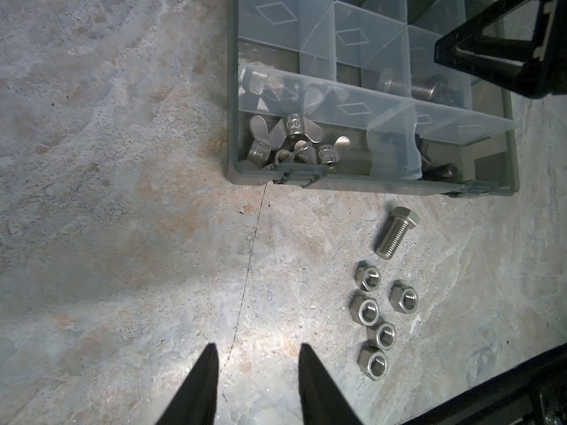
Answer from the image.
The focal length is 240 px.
Q: Ranking the objects by how close they appear to the image's bottom edge, closest first, does the gripped nut @ (372, 360) rank above the silver screw @ (403, 217)?
A) no
B) yes
A: B
Q: Pushing the leading nut @ (403, 298) from its left side in the image, would it travel toward the middle or the edge of the photo?
A) the middle
B) the edge
A: B
Q: Is a right pan the correct fix for the silver screw @ (403, 217) being off-centre?
A) yes
B) no
A: A
Q: In top-left-origin pixel coordinates, is the y of the silver screw @ (403, 217) minus the y of the leading nut @ (403, 298) negative or positive?
A) positive
B) negative
A: B
